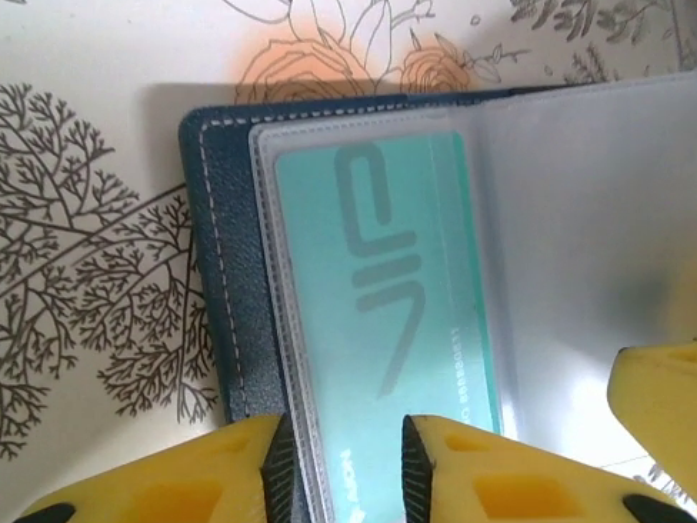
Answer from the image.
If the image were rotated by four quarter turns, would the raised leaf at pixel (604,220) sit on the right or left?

right

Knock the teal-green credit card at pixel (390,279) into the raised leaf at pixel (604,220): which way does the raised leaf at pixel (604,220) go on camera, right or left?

right

